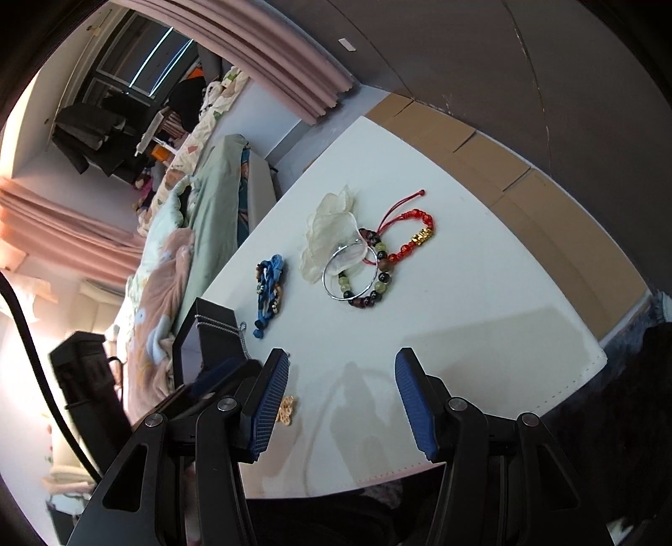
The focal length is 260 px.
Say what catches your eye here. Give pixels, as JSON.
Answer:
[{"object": "thin silver bangle", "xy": [351, 273]}]

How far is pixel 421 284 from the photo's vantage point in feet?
0.544

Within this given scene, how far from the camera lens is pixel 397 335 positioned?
16.7 centimetres

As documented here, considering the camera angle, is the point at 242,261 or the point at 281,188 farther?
the point at 281,188

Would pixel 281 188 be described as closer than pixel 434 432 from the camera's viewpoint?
No

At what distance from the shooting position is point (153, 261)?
0.829 metres

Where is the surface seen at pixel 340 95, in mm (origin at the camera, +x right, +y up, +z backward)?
(5, 1335, -1431)

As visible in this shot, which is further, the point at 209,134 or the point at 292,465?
the point at 209,134

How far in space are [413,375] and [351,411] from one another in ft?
0.305

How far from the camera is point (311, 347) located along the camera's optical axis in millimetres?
218

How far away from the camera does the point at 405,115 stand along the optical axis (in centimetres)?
92.5

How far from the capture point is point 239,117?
1320 mm

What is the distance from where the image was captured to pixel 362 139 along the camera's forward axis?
271 millimetres

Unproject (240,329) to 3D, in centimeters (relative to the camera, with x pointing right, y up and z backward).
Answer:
(-12.8, -5.2, -31.3)

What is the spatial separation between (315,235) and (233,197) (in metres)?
0.814

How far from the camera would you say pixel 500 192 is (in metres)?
0.566

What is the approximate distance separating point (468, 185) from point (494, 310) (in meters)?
0.667

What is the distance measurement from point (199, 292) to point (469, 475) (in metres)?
0.580
